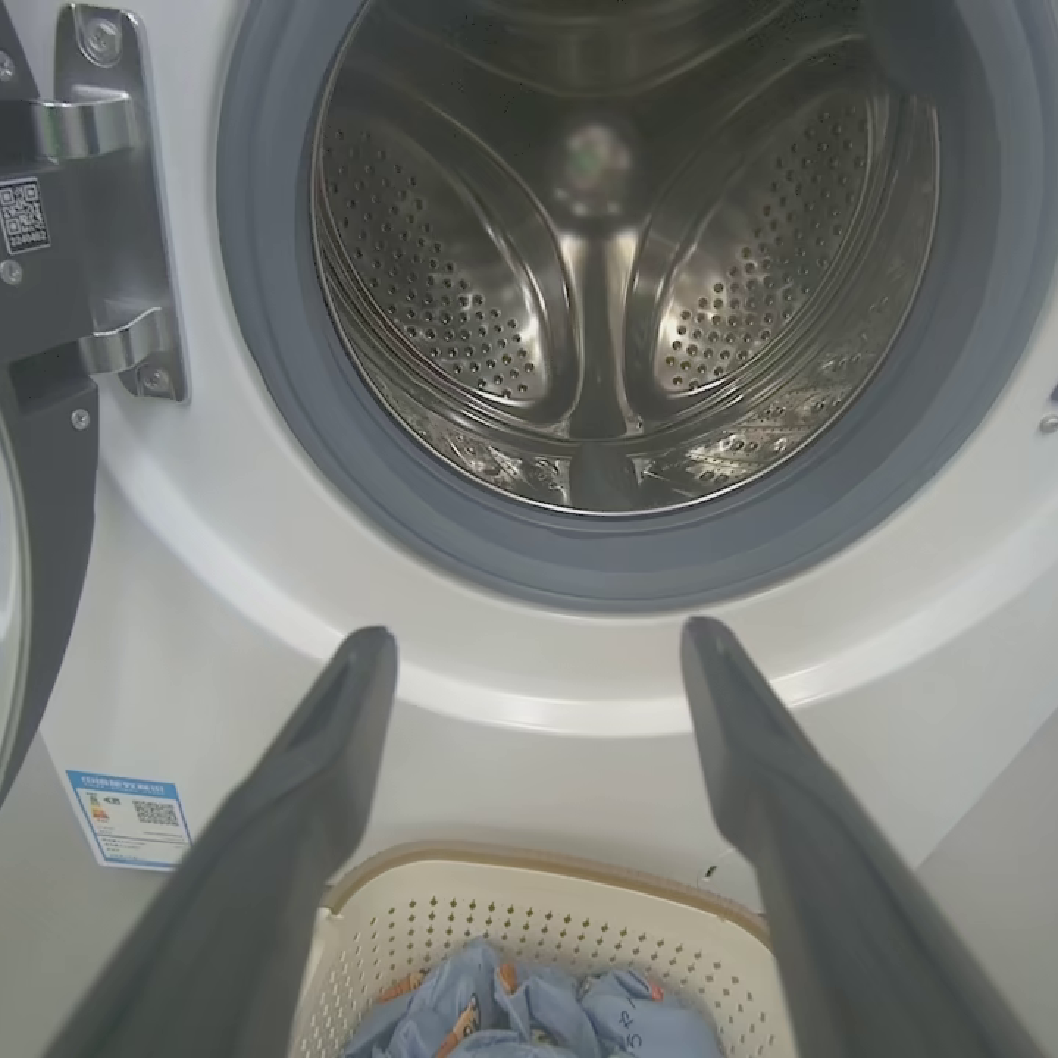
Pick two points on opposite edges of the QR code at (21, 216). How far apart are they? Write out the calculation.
True size ≈ 2.0 cm
Edge pixels: (14, 181), (29, 251)
Apparent size = √((29 - 14)² + (251 - 181)²) = 72 px
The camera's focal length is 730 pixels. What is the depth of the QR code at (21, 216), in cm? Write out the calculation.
Depth = focal length · true size / apparent size = 730 · 2.0 / 72 = 20.3 cm
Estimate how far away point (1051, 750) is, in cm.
76.1
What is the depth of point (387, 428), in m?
0.349
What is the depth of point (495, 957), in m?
0.449
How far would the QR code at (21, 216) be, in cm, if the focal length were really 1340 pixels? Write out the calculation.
Depth = focal length · true size / apparent size = 1340 · 2.0 / 72 = 37.2 cm
